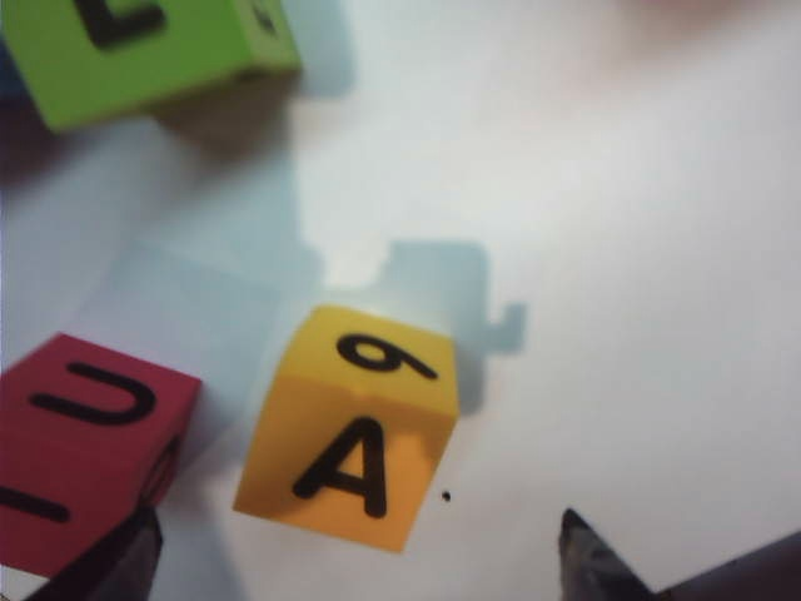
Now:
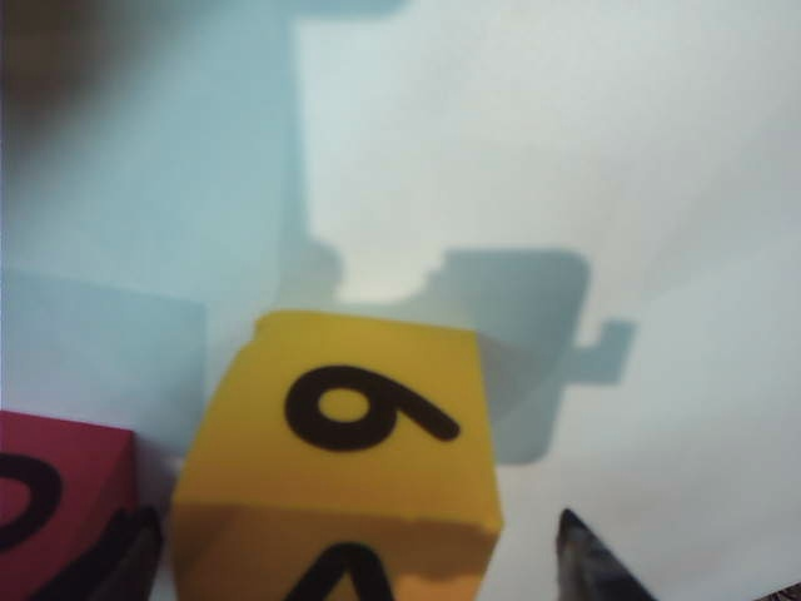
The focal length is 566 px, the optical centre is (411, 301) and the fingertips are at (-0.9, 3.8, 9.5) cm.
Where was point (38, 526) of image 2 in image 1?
[140, 418]
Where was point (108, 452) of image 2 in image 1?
[184, 389]
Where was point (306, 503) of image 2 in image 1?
[349, 388]
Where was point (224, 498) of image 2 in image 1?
[307, 375]
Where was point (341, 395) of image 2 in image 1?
[368, 347]
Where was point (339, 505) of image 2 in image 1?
[368, 392]
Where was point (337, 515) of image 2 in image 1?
[365, 397]
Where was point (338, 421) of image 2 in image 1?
[367, 358]
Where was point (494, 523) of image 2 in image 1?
[453, 412]
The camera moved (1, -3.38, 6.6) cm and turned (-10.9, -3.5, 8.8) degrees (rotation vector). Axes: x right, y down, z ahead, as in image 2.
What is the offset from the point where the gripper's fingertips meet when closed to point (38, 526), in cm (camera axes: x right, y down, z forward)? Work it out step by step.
Same point in image 1: (140, 418)
Lens distortion: small
Corrected for the turn = (140, 418) rotated by (10.9, 3.5, -8.8) degrees = (200, 343)
Parallax in y = 343 - 526 = -183 px
Pixels from centre = 343 - 301 = 42 px
Depth = (focal length · move down - pixels from centre · move ahead) / parallax = (566 · (-3.38) - 42 · 6.6) / (-183) = (-1913.08 - 277.2) / (-183) = -2190.28 / (-183) = 12.0 cm
Right of the camera = (x - centre x) · depth / focal length = (38 - 411) · 12.0 / 566 = -7.9 cm
Down from the camera = (y - centre y) · depth / focal length = (526 - 301) · 12.0 / 566 = 4.8 cm
Offset = (right, down, depth) - fingertips = (-7.9, 4.8, 12.0) - (-0.9, 3.8, 9.5) = (-7.0, 1.0, 2.5) cm
If I closed now, would that point be between the fingertips? no
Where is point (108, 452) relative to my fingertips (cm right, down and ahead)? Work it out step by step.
Same point in image 1: (184, 389)
Lens distortion: small
Corrected for the turn = (184, 389) rotated by (10.9, 3.5, -8.8) degrees = (234, 310)
Parallax in y = 310 - 452 = -142 px
Pixels from centre = 310 - 301 = 9 px
Depth = (focal length · move down - pixels from centre · move ahead) / parallax = (566 · (-3.38) - 9 · 6.6) / (-142) = (-1913.08 - 59.4) / (-142) = -1972.48 / (-142) = 13.9 cm
Right of the camera = (x - centre x) · depth / focal length = (108 - 411) · 13.9 / 566 = -7.4 cm
Down from the camera = (y - centre y) · depth / focal length = (452 - 301) · 13.9 / 566 = 3.7 cm
Offset = (right, down, depth) - fingertips = (-7.4, 3.7, 13.9) - (-0.9, 3.8, 9.5) = (-6.5, -0.1, 4.4) cm
If I closed now, would that point be between the fingertips? no
